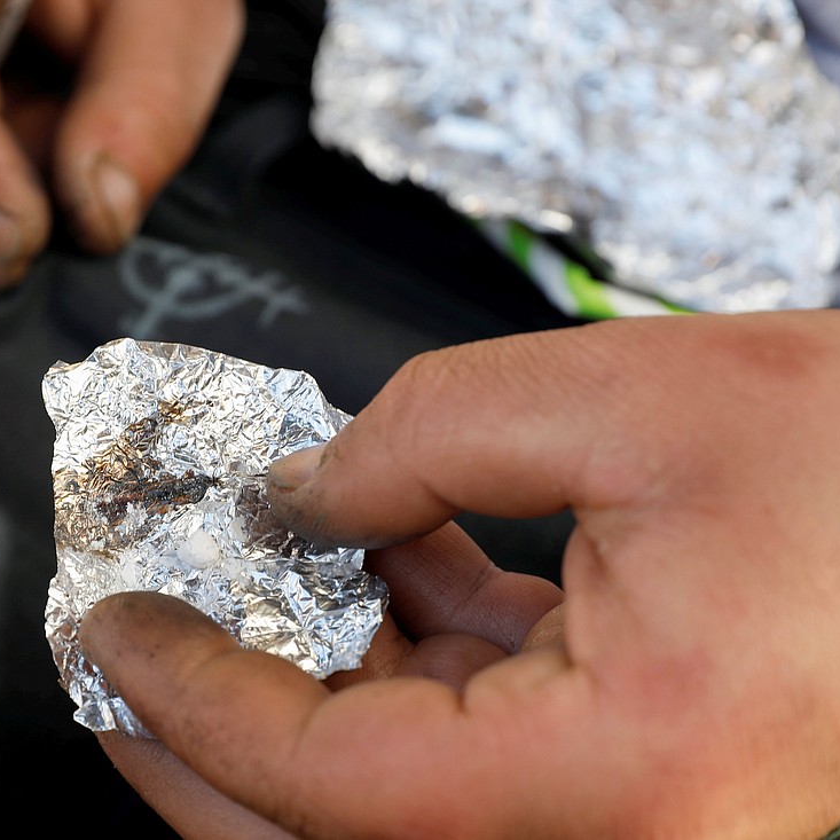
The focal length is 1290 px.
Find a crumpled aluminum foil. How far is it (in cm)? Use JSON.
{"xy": [193, 509], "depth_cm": 22.9}
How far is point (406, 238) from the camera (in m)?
0.331
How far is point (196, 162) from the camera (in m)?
0.335
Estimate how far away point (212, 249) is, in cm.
31.8
